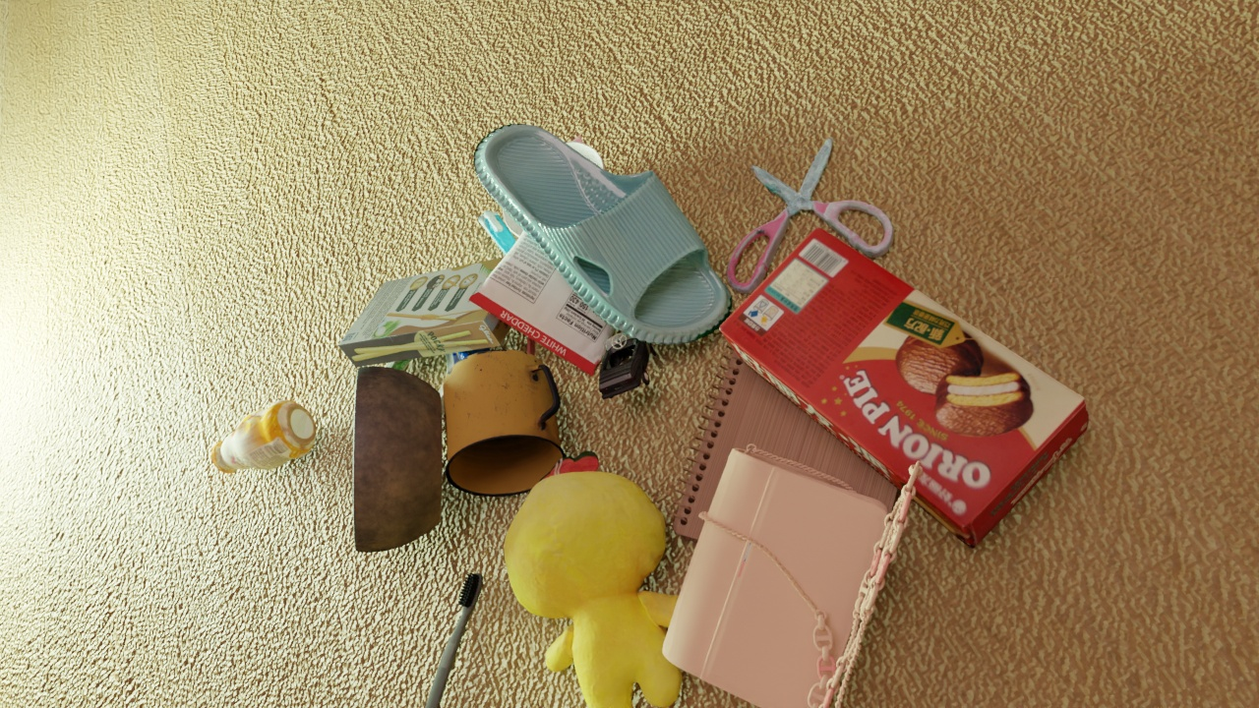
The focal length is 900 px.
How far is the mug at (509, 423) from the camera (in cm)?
77.8
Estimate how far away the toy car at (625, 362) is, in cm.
77.7
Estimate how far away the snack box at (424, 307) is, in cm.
89.6
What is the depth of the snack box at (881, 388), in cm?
64.4
